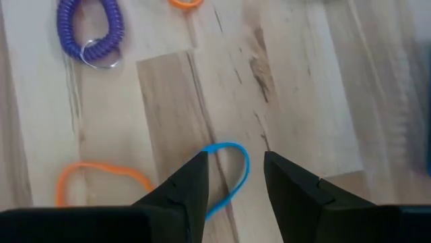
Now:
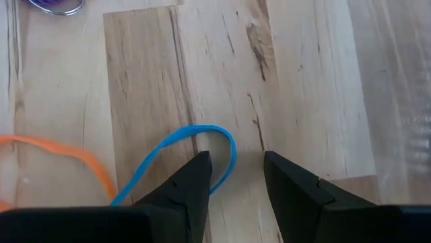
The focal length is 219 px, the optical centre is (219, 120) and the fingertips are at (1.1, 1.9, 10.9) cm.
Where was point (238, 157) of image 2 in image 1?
[251, 164]
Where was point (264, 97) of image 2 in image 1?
[268, 116]
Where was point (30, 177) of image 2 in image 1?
[96, 193]
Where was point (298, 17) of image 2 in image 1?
[290, 50]
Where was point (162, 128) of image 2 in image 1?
[190, 147]
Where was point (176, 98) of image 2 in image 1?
[198, 122]
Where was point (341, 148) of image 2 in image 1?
[333, 150]
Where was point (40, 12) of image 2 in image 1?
[90, 68]
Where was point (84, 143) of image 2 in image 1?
[133, 163]
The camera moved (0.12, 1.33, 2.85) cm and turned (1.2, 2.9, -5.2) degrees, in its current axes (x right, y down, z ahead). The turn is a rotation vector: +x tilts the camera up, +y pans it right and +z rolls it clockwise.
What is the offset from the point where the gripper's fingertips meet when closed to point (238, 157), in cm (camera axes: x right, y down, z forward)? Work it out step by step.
In image 1: (251, 164)
Lens distortion: small
With the camera's turn undone = (251, 164) rotated by (-1.2, -2.9, 5.2) degrees = (236, 171)
Shift in y = 171 - 157 = 14 px
Pixels from centre = 171 - 120 = 51 px
Depth = (focal length * move down - pixels from centre * move ahead) / shift = (219 * 1.33 - 51 * 2.85) / 14 = (291.27 - 145.35) / 14 = 145.92 / 14 = 10.4 cm
Right of the camera = (x - centre x) * depth / focal length = (238 - 219) * 10.4 / 219 = 0.9 cm
Down from the camera = (y - centre y) * depth / focal length = (157 - 120) * 10.4 / 219 = 1.8 cm
Offset = (right, down, depth) - fingertips = (0.9, 1.8, 10.4) - (1.1, 1.9, 10.9) = (-0.2, -0.1, -0.5) cm
Is that point where the fingertips would close? yes
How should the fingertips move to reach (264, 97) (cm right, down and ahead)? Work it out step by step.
In image 1: (268, 116)
Lens distortion: small
With the camera's turn undone = (268, 116) rotated by (-1.2, -2.9, 5.2) degrees = (256, 125)
Shift in y = 125 - 97 = 28 px
Pixels from centre = 125 - 120 = 5 px
Depth = (focal length * move down - pixels from centre * move ahead) / shift = (219 * 1.33 - 5 * 2.85) / 28 = (291.27 - 14.25) / 28 = 277.02 / 28 = 9.9 cm
Right of the camera = (x - centre x) * depth / focal length = (264 - 219) * 9.9 / 219 = 2.0 cm
Down from the camera = (y - centre y) * depth / focal length = (97 - 120) * 9.9 / 219 = -1.0 cm
Offset = (right, down, depth) - fingertips = (2.0, -1.0, 9.9) - (1.1, 1.9, 10.9) = (0.9, -2.9, -1.0) cm
Is that point where the fingertips would close? no
